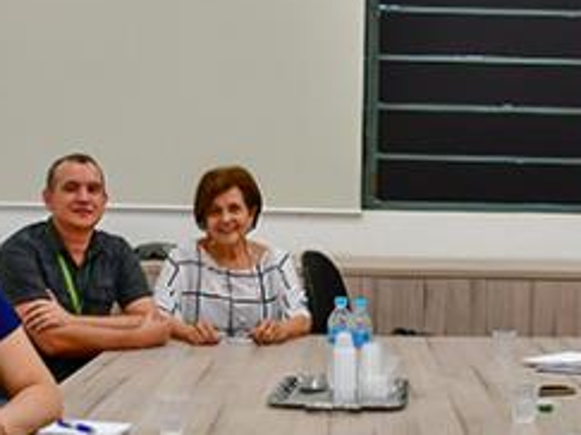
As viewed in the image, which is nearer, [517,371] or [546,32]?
[517,371]

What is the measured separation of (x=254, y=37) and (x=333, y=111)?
532 millimetres

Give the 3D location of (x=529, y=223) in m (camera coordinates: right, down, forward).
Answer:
(1.21, 0.03, 6.18)

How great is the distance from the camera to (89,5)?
618 cm

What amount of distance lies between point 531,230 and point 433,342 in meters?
2.07

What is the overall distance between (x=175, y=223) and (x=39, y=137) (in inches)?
31.3

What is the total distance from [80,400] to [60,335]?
2.97ft

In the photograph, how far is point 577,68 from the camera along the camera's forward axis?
6.25 meters

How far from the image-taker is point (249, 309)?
443cm

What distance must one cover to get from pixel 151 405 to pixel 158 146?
3.26 m

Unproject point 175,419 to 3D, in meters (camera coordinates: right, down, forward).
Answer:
(-0.25, 0.45, 2.72)

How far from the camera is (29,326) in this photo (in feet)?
13.2

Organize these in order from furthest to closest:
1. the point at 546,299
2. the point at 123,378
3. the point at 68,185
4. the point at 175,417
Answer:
the point at 546,299 → the point at 68,185 → the point at 123,378 → the point at 175,417

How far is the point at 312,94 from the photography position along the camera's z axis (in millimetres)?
6145

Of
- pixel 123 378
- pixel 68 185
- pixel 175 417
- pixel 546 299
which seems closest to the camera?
pixel 175 417

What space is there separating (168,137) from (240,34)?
62 centimetres

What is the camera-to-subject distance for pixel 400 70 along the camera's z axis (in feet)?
20.7

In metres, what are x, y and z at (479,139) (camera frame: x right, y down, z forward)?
(0.97, -0.39, 6.28)

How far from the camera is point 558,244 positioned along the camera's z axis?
6175mm

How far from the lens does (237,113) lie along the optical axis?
20.2 feet

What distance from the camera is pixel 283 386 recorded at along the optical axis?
3.25m

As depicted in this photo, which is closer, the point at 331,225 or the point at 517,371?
the point at 517,371
